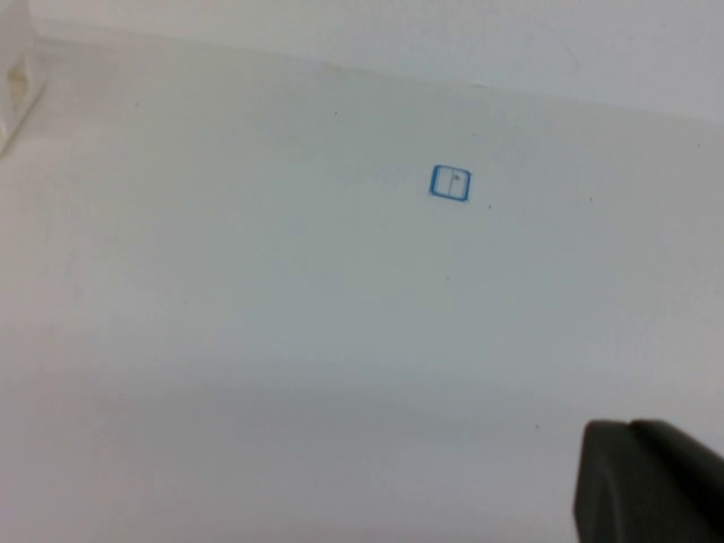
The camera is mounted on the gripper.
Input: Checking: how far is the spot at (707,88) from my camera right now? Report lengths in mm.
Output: Depth: 438 mm.
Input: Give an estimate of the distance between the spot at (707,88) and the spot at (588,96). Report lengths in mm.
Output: My estimate is 74 mm.
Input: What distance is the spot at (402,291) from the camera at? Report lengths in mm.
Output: The spot at (402,291) sits about 296 mm away.
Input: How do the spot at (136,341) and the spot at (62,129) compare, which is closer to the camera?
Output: The spot at (136,341) is nearer.
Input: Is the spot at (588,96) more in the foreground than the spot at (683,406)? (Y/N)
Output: N
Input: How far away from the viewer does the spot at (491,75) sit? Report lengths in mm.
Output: Approximately 435 mm.
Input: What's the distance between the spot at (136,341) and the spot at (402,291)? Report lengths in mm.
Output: That's roughly 111 mm.
